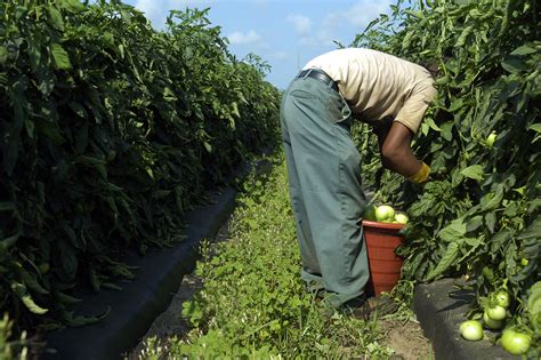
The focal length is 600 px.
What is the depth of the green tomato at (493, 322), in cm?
269.1
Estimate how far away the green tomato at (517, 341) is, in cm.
240.0
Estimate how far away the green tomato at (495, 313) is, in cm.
260.9
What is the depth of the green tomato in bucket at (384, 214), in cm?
383.8
